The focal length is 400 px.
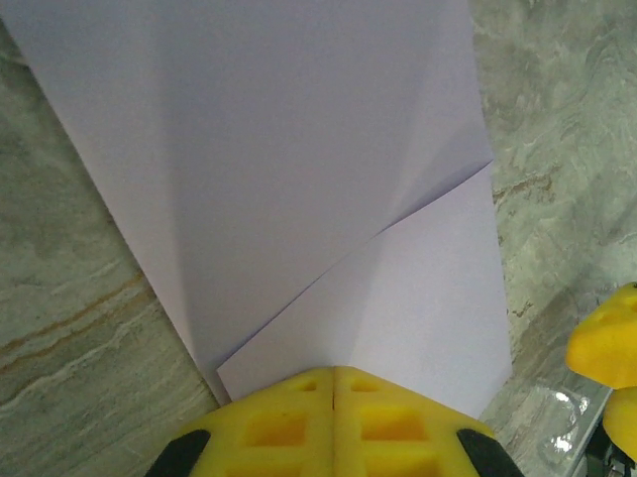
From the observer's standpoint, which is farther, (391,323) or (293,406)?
(391,323)

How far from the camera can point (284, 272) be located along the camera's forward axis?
8.1 centimetres

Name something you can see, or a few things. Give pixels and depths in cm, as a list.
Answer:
- paper (300, 169): 7.9 cm

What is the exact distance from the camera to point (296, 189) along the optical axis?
0.079 metres

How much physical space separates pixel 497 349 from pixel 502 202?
0.186 feet

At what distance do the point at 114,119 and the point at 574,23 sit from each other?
6.12 inches

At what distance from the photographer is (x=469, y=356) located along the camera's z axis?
0.134m

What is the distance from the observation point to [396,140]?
9.3 cm

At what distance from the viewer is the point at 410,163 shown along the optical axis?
0.098m

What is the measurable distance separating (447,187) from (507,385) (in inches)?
3.86

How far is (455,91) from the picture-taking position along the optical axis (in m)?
0.104

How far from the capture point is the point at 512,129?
0.408 feet

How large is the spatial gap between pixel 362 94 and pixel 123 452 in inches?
3.21

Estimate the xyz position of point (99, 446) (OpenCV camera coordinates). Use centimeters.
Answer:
(-3.6, 3.4, 6.4)

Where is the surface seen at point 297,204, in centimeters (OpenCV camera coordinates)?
(-0.4, -0.7, 7.9)

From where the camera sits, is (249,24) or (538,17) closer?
(249,24)

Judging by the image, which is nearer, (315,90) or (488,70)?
(315,90)

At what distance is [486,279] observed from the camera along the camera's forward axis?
13.1 cm
